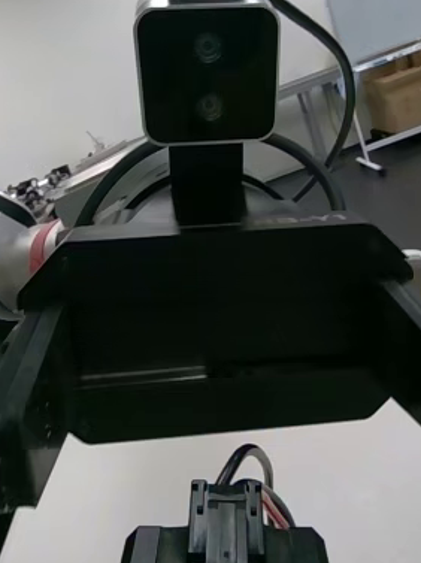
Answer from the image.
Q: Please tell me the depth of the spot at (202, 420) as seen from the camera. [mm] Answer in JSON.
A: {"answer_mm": 186}
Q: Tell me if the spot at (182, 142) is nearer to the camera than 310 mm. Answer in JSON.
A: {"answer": true}
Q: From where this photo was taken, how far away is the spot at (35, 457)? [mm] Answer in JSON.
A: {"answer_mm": 124}
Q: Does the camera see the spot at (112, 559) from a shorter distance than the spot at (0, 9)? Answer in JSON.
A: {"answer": true}
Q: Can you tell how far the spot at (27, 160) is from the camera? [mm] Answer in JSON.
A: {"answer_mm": 4721}
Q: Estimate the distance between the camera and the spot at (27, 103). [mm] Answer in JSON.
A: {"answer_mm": 4590}
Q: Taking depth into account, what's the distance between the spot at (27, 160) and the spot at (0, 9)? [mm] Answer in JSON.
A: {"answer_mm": 1135}
